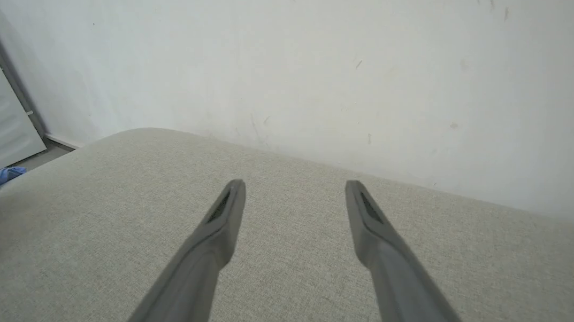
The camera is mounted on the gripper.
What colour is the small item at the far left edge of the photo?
The small item at the far left edge is blue.
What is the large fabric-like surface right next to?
A wall
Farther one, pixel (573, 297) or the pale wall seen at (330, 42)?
pale wall seen at (330, 42)
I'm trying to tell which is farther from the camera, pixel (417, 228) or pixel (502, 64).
pixel (502, 64)
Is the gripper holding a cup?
No, it's empty
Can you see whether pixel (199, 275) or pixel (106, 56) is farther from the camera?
pixel (106, 56)
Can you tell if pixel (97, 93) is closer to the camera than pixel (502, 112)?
No
